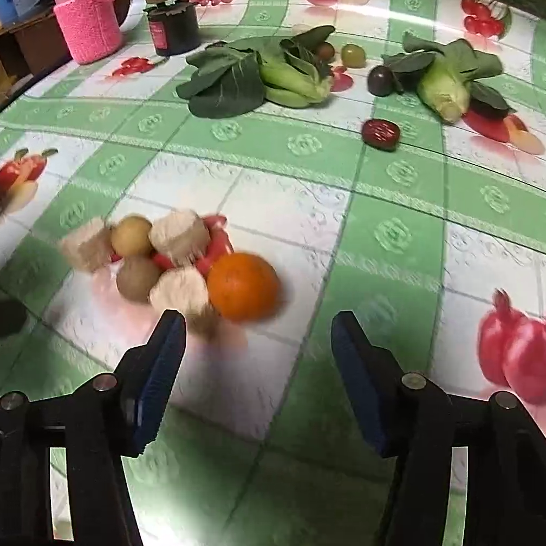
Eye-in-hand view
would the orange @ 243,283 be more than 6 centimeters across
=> No.
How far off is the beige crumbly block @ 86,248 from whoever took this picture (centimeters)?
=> About 16.0 centimeters.
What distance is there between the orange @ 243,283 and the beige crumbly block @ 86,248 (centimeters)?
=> About 9.1 centimeters.
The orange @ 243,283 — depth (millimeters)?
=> About 129 millimeters.
